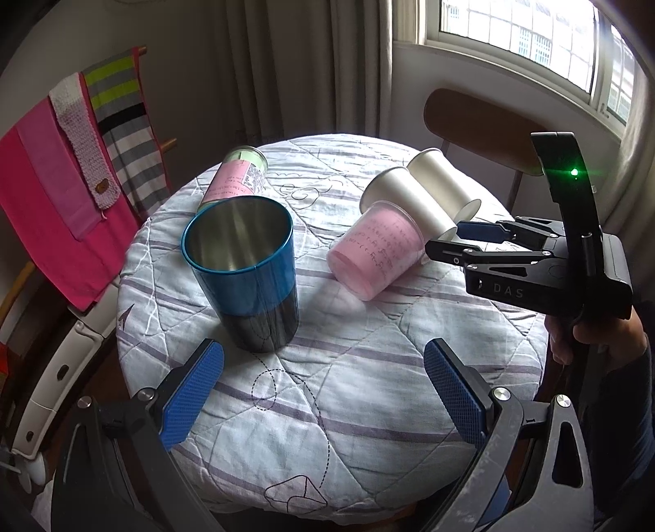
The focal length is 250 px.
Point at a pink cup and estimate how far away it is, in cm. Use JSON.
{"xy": [383, 242], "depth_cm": 19.2}
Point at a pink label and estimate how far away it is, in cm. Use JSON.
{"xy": [237, 178], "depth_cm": 25.8}
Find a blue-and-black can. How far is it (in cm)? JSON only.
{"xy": [237, 244], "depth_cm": 15.9}
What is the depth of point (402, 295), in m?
0.222
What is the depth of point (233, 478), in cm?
12.9
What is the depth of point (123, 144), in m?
0.611
